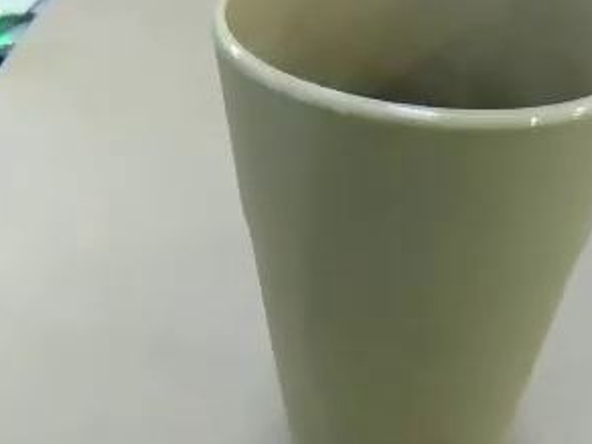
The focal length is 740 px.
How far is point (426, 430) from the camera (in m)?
0.175
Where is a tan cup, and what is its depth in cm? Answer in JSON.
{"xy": [357, 130], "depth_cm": 11.1}
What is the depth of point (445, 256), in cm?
12.9
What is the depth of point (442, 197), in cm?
11.9
